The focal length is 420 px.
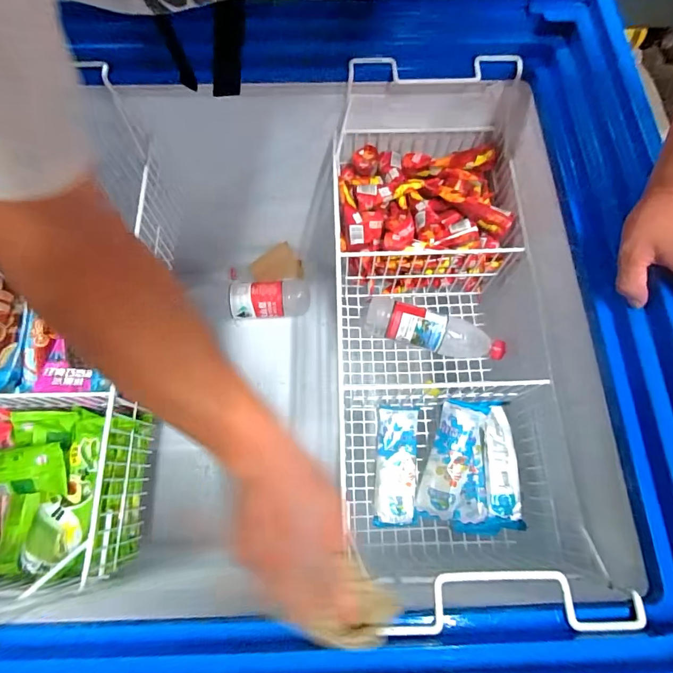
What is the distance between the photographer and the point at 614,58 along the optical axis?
51.4cm

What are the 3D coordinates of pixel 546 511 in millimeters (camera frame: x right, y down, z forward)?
(295, 246, 596)

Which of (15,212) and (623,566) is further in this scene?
(623,566)

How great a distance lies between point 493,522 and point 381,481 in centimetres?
17.1

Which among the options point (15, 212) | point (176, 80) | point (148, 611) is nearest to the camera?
point (15, 212)

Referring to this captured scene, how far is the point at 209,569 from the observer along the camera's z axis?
0.85m

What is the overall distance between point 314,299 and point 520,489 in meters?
0.64

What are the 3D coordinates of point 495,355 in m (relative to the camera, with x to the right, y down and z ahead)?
(0.260, 0.032, 0.695)

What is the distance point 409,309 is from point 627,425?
331 millimetres

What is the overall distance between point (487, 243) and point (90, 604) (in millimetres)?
904

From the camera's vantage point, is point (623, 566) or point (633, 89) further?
point (633, 89)

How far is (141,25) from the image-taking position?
480 millimetres

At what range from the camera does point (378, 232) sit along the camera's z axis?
684mm

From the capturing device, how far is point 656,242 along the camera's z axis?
0.39 metres

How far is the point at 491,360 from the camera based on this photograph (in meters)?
0.70

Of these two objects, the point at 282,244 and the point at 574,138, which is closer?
the point at 574,138

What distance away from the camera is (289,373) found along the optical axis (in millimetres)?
1024

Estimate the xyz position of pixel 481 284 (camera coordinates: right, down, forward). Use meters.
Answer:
(0.252, -0.091, 0.733)

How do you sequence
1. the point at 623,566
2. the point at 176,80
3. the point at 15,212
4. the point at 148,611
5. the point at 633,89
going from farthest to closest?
the point at 148,611
the point at 176,80
the point at 633,89
the point at 623,566
the point at 15,212

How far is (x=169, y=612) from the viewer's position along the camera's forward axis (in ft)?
2.58

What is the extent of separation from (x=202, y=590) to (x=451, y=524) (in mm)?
523

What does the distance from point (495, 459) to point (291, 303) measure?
575 mm

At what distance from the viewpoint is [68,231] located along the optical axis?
27.4 centimetres
